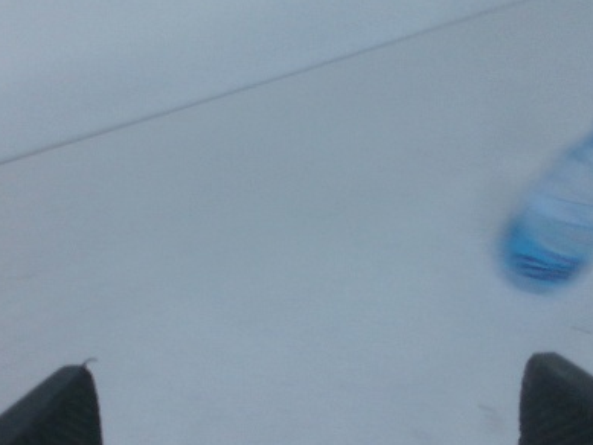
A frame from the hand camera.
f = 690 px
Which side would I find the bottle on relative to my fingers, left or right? Right.
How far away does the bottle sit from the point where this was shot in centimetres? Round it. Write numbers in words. Forty-five centimetres.
